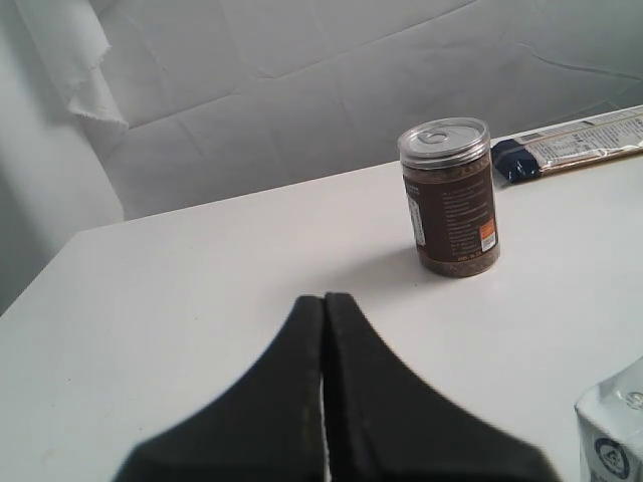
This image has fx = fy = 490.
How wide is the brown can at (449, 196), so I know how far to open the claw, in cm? approx. 6.6 cm
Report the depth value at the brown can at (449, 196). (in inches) approx. 14.9 in
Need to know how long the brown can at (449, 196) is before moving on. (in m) approx. 0.131 m
